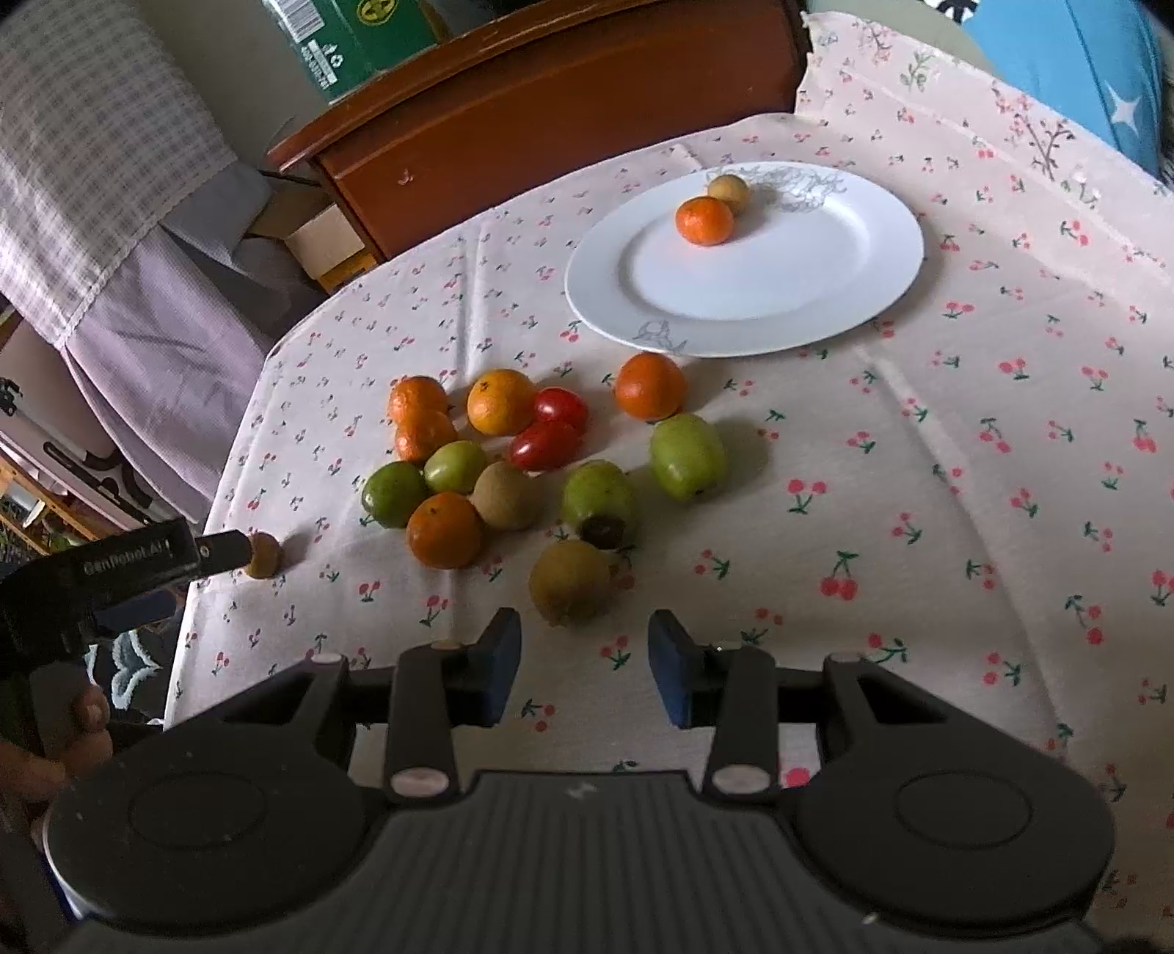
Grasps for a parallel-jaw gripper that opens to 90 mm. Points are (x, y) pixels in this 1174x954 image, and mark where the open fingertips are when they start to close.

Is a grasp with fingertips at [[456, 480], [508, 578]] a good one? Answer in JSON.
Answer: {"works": false, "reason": "blocked"}

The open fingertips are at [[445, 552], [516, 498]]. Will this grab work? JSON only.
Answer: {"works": false, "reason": "too_narrow"}

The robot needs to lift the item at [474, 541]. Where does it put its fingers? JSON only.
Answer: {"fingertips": [[400, 572], [568, 470]]}

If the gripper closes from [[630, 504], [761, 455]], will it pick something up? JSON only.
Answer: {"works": false, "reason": "blocked"}

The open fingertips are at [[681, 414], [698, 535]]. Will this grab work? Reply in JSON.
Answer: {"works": true}

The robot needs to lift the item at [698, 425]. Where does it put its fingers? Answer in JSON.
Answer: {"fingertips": [[645, 443], [748, 491]]}

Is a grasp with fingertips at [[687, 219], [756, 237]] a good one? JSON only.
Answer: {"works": true}

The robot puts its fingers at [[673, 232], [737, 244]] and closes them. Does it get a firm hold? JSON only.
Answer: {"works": true}

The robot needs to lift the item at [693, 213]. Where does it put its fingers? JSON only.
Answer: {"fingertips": [[660, 242], [756, 228]]}

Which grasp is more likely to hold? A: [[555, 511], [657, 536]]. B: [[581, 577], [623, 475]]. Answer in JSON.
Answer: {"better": "A", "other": "finger_hits_object"}

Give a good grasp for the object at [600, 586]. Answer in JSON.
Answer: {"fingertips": [[542, 541], [652, 561]]}

